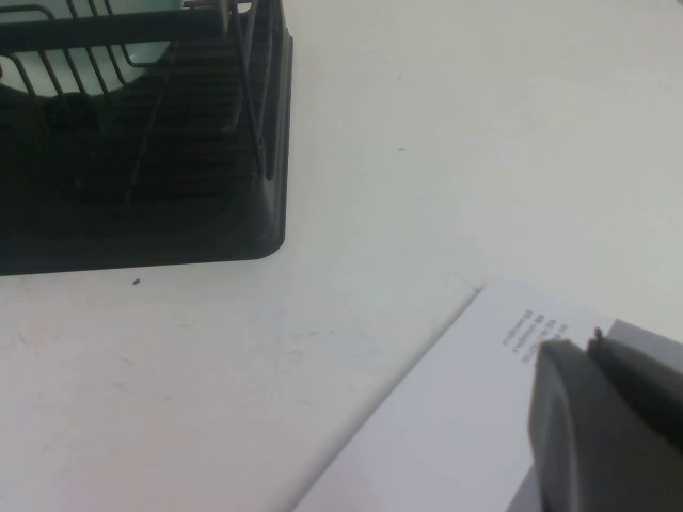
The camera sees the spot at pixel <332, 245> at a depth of 35.0 centimeters.
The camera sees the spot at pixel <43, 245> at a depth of 34.3 centimeters.
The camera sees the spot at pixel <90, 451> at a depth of 25.8 centimeters.
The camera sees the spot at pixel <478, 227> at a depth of 35.6 centimeters.
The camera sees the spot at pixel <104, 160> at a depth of 37.6 centimeters.
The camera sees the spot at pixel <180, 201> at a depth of 35.1 centimeters.
